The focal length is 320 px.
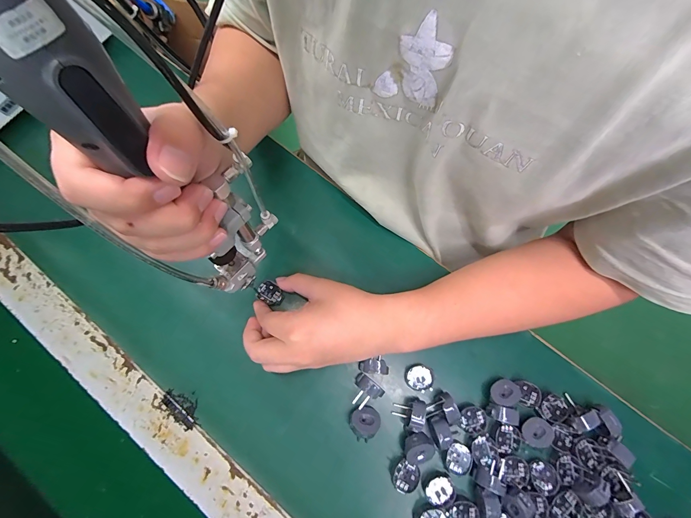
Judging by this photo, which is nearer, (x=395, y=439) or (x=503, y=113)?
(x=503, y=113)

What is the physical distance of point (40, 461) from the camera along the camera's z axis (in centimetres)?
32.6

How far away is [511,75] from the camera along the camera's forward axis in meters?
0.19

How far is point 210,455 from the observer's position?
12.57 inches

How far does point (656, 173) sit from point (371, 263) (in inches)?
9.60

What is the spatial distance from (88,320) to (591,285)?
51.7cm

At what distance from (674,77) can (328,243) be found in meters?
0.30

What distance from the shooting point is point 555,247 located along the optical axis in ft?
1.05

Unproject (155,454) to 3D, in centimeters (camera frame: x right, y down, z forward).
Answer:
(-18.8, 19.3, 32.0)

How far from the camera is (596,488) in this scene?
0.30 meters

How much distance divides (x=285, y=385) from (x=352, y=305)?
5.10 inches

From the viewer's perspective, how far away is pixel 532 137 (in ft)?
0.69

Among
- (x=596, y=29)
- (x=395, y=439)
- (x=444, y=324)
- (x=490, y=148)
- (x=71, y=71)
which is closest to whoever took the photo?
(x=71, y=71)

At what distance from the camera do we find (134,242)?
0.18 metres

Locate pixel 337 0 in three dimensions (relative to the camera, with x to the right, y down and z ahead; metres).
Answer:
(-0.005, -0.174, 0.216)

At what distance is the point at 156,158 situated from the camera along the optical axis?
14.3 centimetres

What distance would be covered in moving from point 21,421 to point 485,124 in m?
0.51

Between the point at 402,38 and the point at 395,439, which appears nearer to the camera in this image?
the point at 402,38

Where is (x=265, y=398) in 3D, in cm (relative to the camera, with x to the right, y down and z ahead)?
(-8.6, 14.9, 34.6)

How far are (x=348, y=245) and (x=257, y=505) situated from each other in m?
0.28

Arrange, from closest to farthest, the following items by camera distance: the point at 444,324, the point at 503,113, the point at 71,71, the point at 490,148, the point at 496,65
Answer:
the point at 71,71 < the point at 496,65 < the point at 503,113 < the point at 490,148 < the point at 444,324

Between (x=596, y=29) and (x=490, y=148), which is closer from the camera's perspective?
(x=596, y=29)

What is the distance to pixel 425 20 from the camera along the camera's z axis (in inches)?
7.62
